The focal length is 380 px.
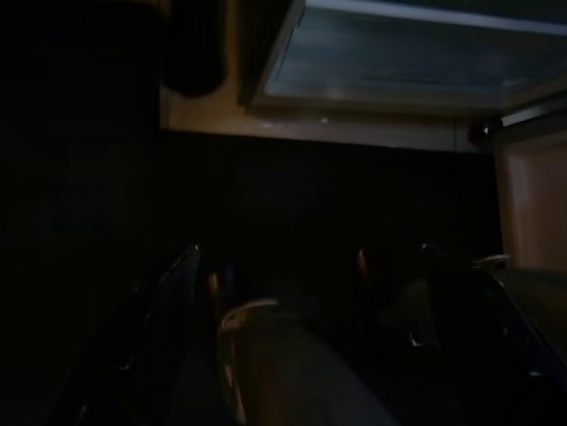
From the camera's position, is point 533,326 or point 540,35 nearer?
point 533,326

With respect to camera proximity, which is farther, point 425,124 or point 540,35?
point 425,124

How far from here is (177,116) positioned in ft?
2.068

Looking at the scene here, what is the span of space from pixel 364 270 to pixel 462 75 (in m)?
0.374

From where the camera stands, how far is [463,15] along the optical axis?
428 mm

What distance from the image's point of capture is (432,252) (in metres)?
0.104

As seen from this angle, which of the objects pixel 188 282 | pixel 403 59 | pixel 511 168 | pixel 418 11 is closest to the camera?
pixel 188 282

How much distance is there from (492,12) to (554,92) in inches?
10.46

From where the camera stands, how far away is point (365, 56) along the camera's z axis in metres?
0.538

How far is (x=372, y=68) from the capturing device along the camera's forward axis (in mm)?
582

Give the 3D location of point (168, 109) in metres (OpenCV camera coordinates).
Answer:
(-0.190, -0.171, 0.627)

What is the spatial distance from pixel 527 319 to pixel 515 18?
0.505 metres

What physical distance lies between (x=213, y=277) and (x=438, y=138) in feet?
1.755

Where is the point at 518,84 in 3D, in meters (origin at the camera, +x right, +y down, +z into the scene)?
(0.414, -0.226, 0.654)

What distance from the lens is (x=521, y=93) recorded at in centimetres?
66.6

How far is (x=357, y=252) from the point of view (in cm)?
69.4

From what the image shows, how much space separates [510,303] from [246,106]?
62.7 centimetres

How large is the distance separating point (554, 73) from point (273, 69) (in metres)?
0.460

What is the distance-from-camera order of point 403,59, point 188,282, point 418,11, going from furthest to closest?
point 403,59, point 418,11, point 188,282

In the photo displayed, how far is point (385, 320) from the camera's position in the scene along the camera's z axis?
648 millimetres

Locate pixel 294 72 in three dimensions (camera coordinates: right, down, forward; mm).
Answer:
(17, -210, 564)

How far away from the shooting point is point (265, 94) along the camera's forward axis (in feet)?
1.891
